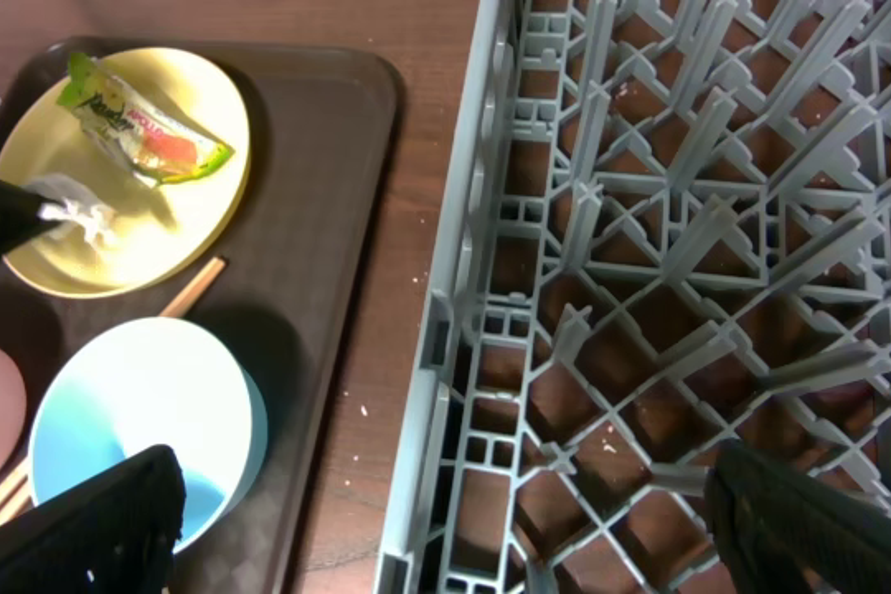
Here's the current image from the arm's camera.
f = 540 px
Q1. Let me know the depth of the plate located at (174, 215). Give it in centimetres. Leave out the unit.
A1. 35.2

Q2. For the fingers to point straight at the black tray located at (317, 91), how much horizontal and vertical travel is needed, in centimetres? Leave out the unit. Count right and down as positive.
A2. -8.4, -4.6

Q3. Where does the grey rack located at (872, 56) sit relative to the end effector, in its frame, along all three axes, in centimetres? Leave out the unit. Use signs: + is right and down and forward.
A3. 24.4, -6.9, 25.8

Q4. How far in the gripper's pointing direction does the black tray located at (317, 91) lie beyond the fingertips, in centimetres? Leave out the unit.
A4. 32.2

